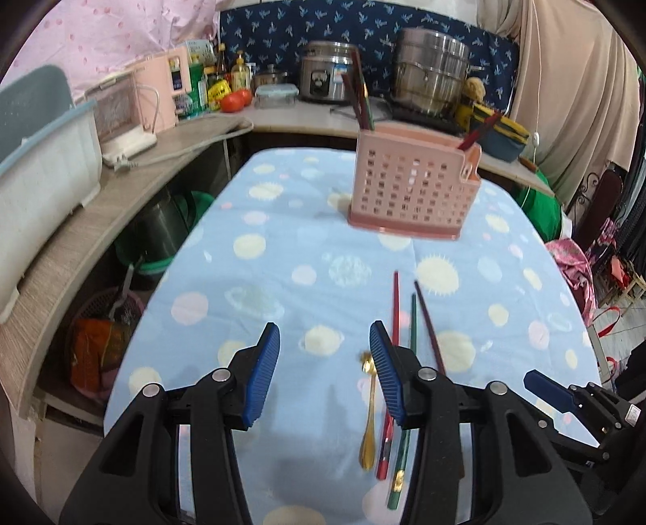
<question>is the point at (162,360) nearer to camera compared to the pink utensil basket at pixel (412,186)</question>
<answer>yes</answer>
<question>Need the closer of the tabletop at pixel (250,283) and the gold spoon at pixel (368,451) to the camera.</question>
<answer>the gold spoon</answer>
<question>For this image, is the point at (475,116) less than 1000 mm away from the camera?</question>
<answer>yes</answer>
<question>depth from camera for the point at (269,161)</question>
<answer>520 mm</answer>
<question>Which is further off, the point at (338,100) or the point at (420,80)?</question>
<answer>the point at (338,100)</answer>
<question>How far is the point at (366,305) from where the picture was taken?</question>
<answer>273 mm</answer>
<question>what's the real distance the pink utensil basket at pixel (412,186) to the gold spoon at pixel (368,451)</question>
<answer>306 mm</answer>
